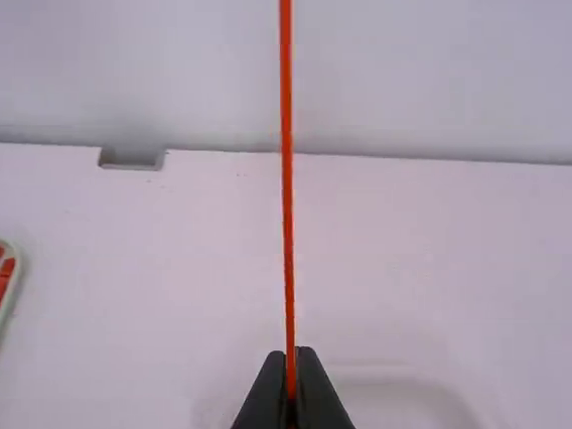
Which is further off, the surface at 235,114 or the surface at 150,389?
surface at 235,114
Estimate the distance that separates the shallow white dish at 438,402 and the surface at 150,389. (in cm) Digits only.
21.0
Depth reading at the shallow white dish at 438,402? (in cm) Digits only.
27.9
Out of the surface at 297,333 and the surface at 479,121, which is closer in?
surface at 297,333
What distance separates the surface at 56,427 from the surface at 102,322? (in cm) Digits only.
7.6
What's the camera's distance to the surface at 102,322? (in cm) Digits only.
30.9
